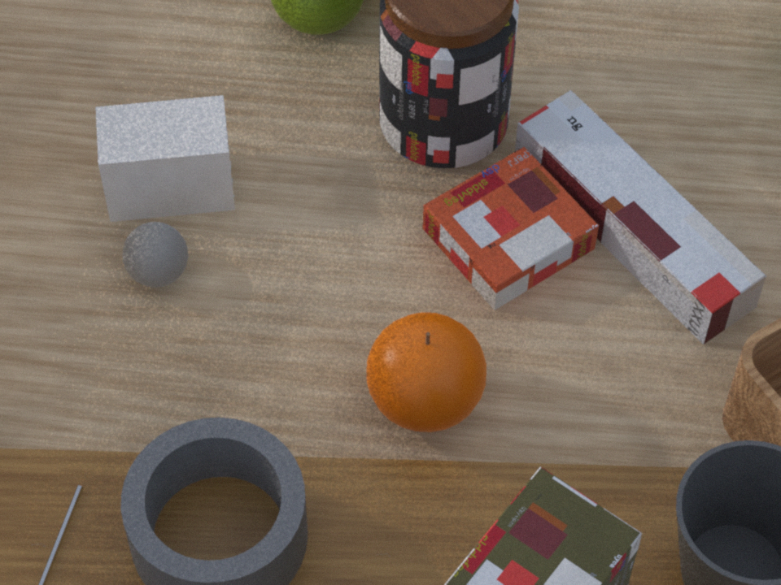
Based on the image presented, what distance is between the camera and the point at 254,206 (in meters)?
1.20

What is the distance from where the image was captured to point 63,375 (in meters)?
1.13

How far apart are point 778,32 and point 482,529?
436mm

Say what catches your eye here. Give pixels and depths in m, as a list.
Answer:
- box (643,218): 1.151 m

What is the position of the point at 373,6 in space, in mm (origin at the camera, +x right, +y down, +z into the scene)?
(-12, -200, 1295)

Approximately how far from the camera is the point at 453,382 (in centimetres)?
106.4

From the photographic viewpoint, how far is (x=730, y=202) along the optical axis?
3.950 feet

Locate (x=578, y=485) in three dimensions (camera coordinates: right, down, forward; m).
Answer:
(0.110, 0.113, 1.090)

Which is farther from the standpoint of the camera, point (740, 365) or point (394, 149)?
point (394, 149)

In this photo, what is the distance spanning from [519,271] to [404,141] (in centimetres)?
12.6

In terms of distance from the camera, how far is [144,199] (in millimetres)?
1178

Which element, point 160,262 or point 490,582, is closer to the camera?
point 490,582

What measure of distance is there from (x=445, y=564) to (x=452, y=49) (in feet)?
1.01

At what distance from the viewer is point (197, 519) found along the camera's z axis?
3.533 ft

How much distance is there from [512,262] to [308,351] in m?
0.14

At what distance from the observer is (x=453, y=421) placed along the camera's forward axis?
1.08 meters

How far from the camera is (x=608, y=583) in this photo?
90.4cm
